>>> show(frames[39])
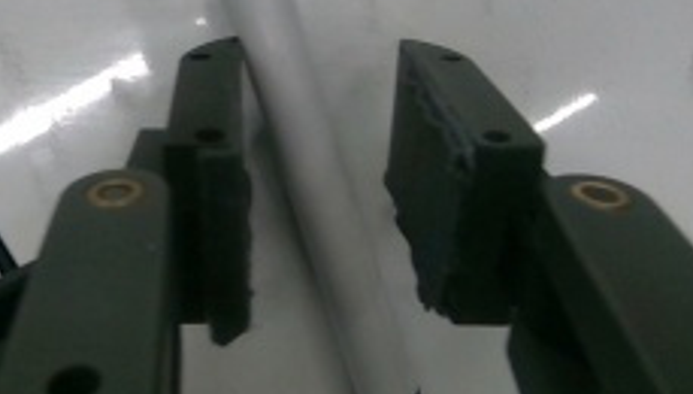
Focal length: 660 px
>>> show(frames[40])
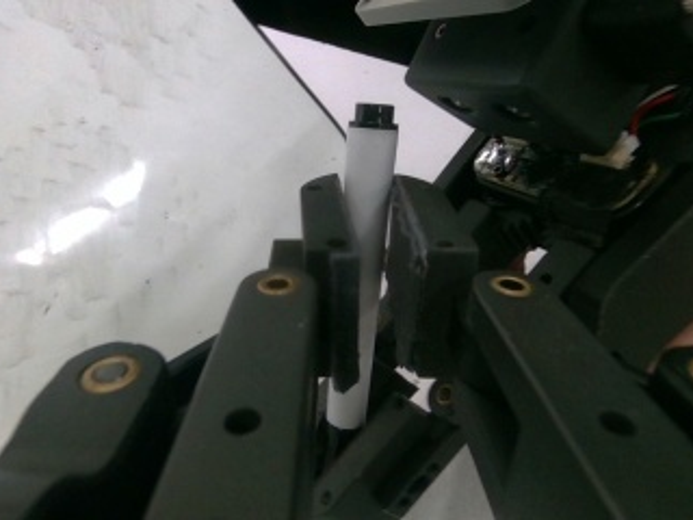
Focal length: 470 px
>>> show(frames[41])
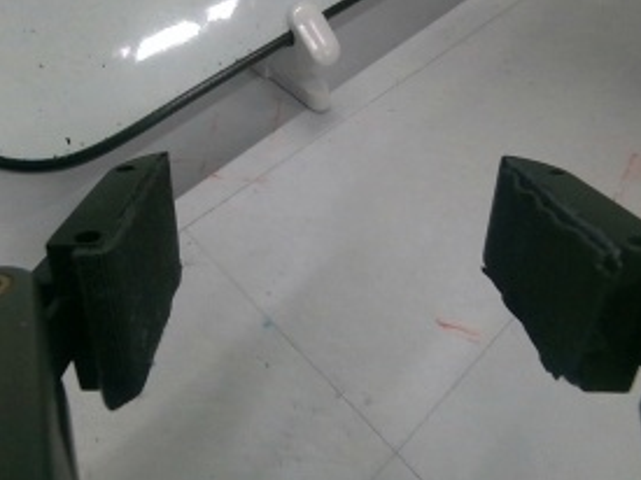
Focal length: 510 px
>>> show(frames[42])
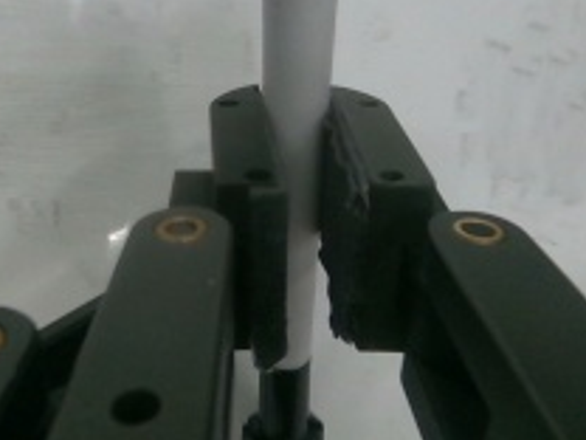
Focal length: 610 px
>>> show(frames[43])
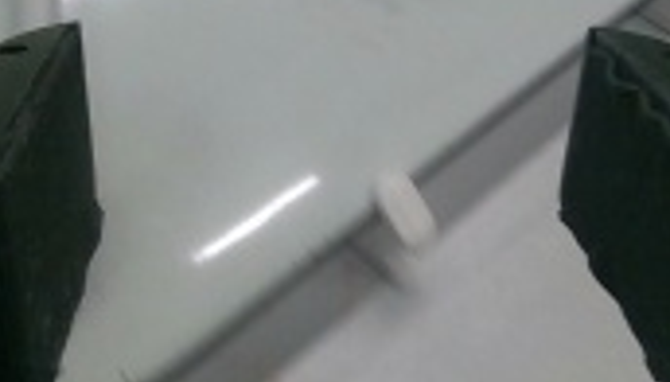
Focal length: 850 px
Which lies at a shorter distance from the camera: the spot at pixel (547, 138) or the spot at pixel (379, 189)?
the spot at pixel (379, 189)
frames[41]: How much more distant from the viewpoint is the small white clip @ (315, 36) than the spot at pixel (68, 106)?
37 mm
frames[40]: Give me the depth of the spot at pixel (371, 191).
107 mm
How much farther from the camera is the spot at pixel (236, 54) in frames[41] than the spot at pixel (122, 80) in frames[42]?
42 mm
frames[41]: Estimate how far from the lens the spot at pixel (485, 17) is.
239 mm
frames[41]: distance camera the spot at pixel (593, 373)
83 mm
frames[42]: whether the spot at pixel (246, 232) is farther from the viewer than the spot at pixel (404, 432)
no
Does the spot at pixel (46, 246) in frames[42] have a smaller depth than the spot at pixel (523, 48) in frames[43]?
yes
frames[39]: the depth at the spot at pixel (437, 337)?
118 mm
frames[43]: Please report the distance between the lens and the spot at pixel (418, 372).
240 mm
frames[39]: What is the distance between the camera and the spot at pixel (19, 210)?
101 mm
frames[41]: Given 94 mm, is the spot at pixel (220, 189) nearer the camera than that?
no
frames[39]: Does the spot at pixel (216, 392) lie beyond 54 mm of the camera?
yes
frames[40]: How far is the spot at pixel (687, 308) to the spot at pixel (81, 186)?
193 mm
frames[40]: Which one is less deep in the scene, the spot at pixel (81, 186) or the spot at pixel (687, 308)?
the spot at pixel (687, 308)
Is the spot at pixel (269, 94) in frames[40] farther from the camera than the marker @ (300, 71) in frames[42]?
yes
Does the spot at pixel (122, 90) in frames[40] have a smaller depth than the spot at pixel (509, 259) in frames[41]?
no
